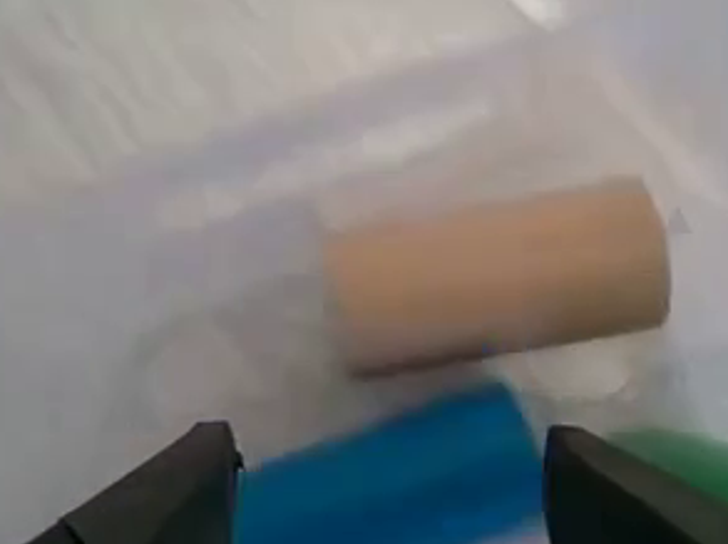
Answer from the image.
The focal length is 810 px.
Q1. Which side, left or right, should the arm veer to avoid clipping the tan cylinder at column 535, row 272?
A) right B) left
A1. B) left

Q2. Would a left-to-right scan of this photo reach the tan cylinder at column 535, row 272 before the blue block at column 391, row 495?
A) yes B) no
A2. B) no

